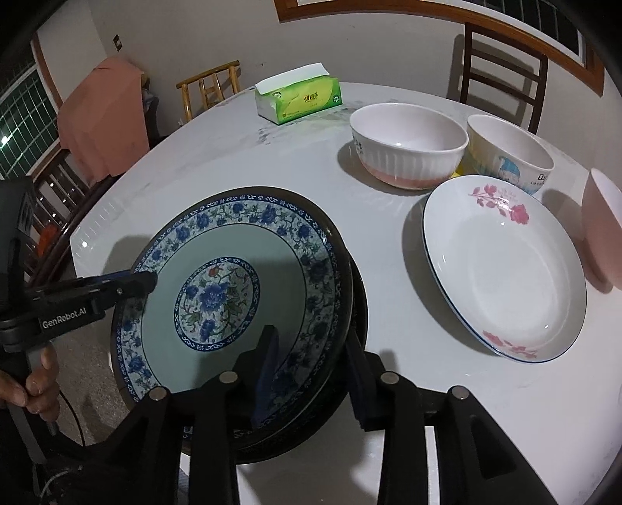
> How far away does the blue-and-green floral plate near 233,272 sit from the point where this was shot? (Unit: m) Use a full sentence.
Measured from the camera, the blue-and-green floral plate near 233,272 is 0.171 m away.
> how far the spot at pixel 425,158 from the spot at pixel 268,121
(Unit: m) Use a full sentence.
The spot at pixel 425,158 and the spot at pixel 268,121 are 0.328 m apart.
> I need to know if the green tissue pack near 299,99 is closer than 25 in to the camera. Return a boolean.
true
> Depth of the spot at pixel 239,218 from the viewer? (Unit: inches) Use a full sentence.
The estimated depth of the spot at pixel 239,218 from the camera is 7.4 in.
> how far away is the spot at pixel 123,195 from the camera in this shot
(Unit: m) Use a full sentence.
The spot at pixel 123,195 is at a depth of 0.353 m.
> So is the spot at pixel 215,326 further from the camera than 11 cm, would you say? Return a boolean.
true
